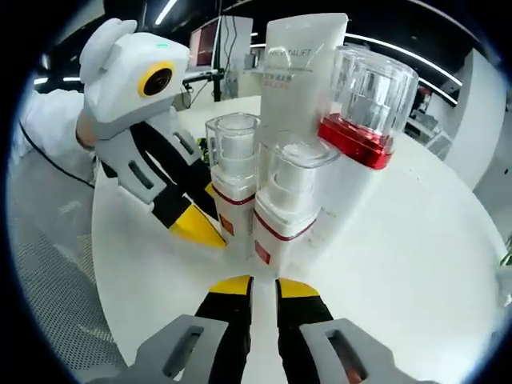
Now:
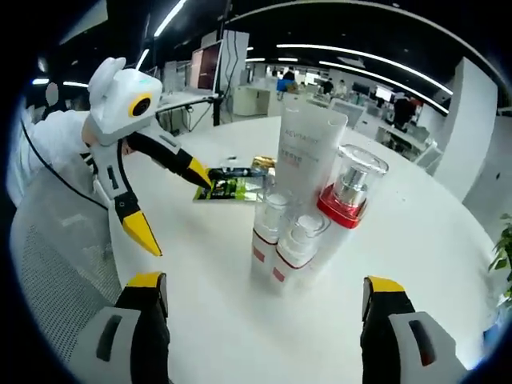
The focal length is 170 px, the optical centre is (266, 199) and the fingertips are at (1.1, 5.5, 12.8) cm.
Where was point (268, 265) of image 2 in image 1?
[242, 240]
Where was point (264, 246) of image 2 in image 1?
[230, 208]
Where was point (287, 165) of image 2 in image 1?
[273, 90]
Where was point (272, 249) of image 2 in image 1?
[246, 210]
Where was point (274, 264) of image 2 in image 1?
[253, 235]
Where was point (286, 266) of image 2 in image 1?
[270, 235]
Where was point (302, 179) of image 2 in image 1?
[294, 107]
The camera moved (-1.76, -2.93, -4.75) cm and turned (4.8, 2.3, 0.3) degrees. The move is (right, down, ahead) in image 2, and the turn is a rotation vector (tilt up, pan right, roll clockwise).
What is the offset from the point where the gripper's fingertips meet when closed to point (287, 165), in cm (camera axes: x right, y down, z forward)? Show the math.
Match in image 1: (273, 90)
Lens distortion: too large to triangulate
Depth ~ 14.1 cm
Right of the camera = (x - centre x) * depth / focal length = (287 - 266) * 14.1 / 170 = 1.7 cm
Down from the camera = (y - centre y) * depth / focal length = (165 - 199) * 14.1 / 170 = -2.8 cm
From the fingertips = (right, down, depth) - fingertips = (1.7, -2.8, 14.1) - (1.1, 5.5, 12.8) = (0.6, -8.3, 1.3) cm
Would the fingertips close on that exact spot? no
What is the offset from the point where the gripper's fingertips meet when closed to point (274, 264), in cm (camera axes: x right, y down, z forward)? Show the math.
Match in image 1: (253, 235)
Lens distortion: small
Without the rotation = (253, 235) rotated by (-4.8, -2.3, -0.3) degrees = (246, 250)
Shift in x = 246 - 274 = -28 px
Pixels from centre = 246 - 266 = -20 px
Depth = (focal length * move right - pixels from centre * move ahead) / shift = (170 * (-1.76) - (-20) * (-4.75)) / (-28) = (-299.2 - 95) / (-28) = -394.2 / (-28) = 14.1 cm
Right of the camera ~ 0.7 cm
Down from the camera ~ 5.7 cm
From the fingertips = (right, down, depth) - fingertips = (0.7, 5.7, 14.1) - (1.1, 5.5, 12.8) = (-0.4, 0.2, 1.3) cm
Would the fingertips close on that exact spot? maybe
